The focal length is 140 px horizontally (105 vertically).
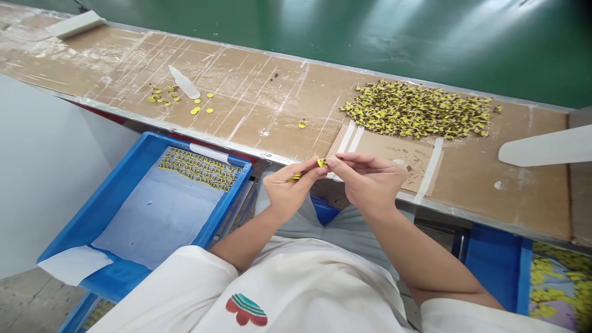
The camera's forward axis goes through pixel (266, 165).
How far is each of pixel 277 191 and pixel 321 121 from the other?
0.288 m

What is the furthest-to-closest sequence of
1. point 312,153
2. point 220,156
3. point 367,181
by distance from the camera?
point 220,156 > point 312,153 > point 367,181

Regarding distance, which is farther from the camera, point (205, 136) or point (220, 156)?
point (220, 156)

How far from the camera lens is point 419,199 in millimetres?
319

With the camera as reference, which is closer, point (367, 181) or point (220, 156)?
point (367, 181)

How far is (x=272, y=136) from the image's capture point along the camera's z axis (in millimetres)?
375

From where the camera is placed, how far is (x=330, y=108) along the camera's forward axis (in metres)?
0.389

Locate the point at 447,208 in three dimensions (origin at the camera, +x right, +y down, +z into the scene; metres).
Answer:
(0.394, 0.125, 0.315)

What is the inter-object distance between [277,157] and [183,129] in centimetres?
27.9

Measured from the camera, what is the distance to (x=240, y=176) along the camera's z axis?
46.3 centimetres

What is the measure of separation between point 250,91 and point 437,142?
1.683 feet

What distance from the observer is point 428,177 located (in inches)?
12.91

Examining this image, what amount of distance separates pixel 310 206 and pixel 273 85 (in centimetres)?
50.2

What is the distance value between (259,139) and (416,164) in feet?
1.245

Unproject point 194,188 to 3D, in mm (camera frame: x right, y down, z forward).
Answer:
(-294, 122, 583)

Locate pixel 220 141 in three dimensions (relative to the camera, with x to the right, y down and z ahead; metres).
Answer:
(-0.123, -0.082, 0.380)

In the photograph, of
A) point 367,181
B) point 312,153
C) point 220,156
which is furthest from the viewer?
point 220,156

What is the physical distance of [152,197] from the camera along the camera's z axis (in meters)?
0.581

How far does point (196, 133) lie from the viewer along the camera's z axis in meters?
0.392

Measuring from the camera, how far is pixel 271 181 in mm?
221

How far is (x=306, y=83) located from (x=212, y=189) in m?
0.571

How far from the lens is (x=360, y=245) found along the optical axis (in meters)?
0.376
